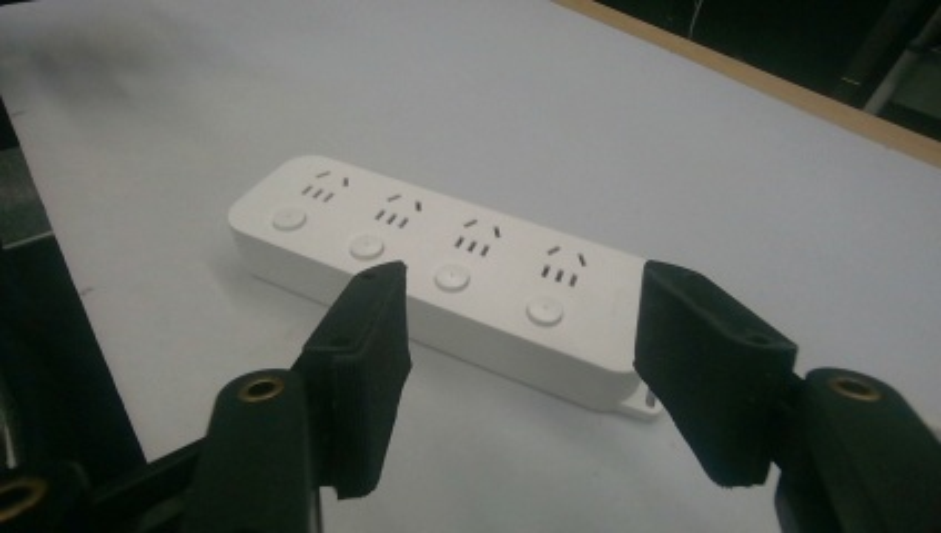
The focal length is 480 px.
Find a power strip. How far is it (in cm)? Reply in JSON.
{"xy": [524, 294], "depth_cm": 20.4}
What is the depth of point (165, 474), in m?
0.057
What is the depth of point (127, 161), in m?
0.299
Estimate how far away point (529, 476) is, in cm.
18.3
